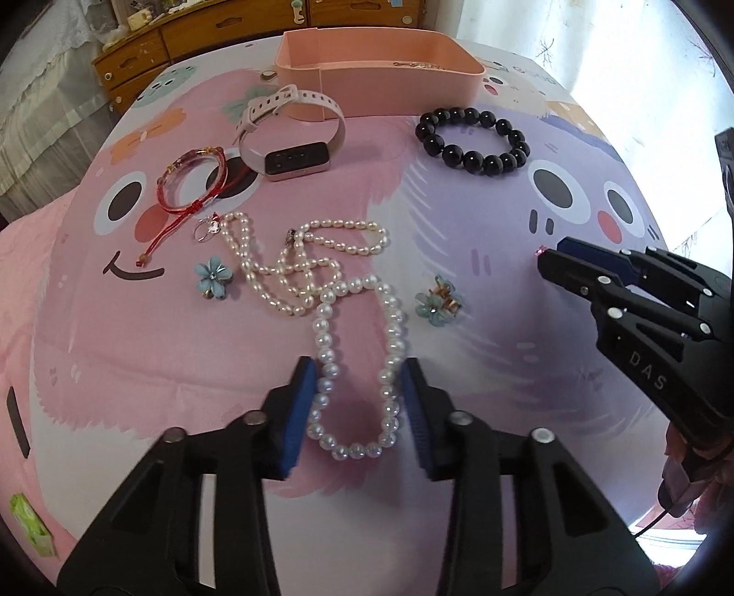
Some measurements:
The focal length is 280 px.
1. Which is the more faraway one, the spot at column 590, row 384 or the spot at column 169, row 431? Tell me briefly.
Looks like the spot at column 590, row 384.
2. The spot at column 554, row 449 is how far from the camera? No need to be exact. Tell me briefly.
0.05 m.
3. Which has the larger distance to the camera, the spot at column 297, row 431 or the spot at column 258, row 229? Answer in a sentence.
I'd go with the spot at column 258, row 229.
4. I want to know how far the spot at column 514, row 134 is from the camera. No need to be exact. Tell me briefly.
Approximately 0.18 m.
5. Distance of the spot at column 171, row 206 from the lens? No need to be exact. Tell me briefly.
Close to 0.16 m.
